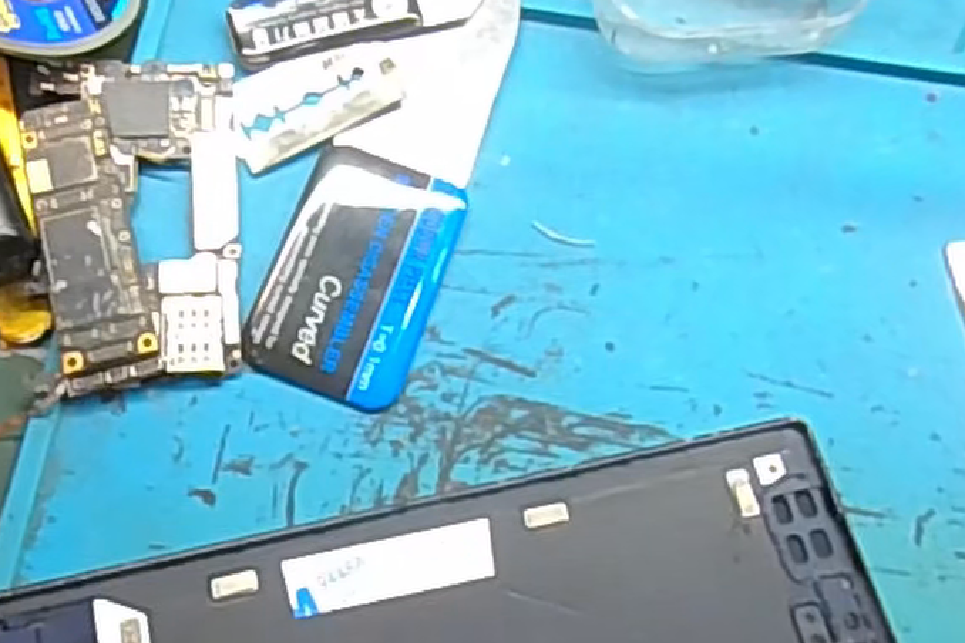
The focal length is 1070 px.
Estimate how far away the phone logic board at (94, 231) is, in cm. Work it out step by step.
Opposite edges: (117, 61), (136, 384)
Real span ≈ 7.0 cm
Span in the image = √((136 - 117)² + (384 - 61)²) = 324 px
Distance = focal length · real span / span in the image = 1070 · 7.0 / 324 = 23.1 cm
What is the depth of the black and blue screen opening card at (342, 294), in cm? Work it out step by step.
Opposite edges: (396, 164), (311, 393)
Real span ≈ 5.2 cm
Span in the image = √((396 - 311)² + (393 - 164)²) = 244 px
Distance = focal length · real span / span in the image = 1070 · 5.2 / 244 = 22.8 cm
